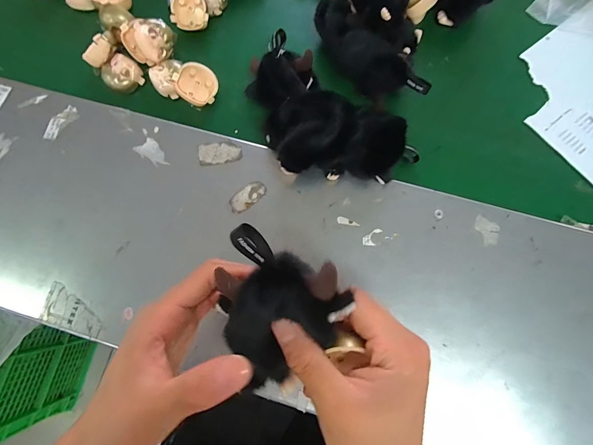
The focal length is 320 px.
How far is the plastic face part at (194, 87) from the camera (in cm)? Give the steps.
Endpoints: (196, 62), (196, 107)
Physical span ≈ 5.6 cm
Span in the image = 107 - 62 = 45 px
Distance from the camera = focal length · physical span / span in the image = 320 · 5.6 / 45 = 39.8 cm
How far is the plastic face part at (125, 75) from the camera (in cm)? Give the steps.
Endpoints: (112, 56), (143, 85)
Physical span ≈ 5.4 cm
Span in the image = √((143 - 112)² + (85 - 56)²) = 42 px
Distance from the camera = focal length · physical span / span in the image = 320 · 5.4 / 42 = 41.1 cm
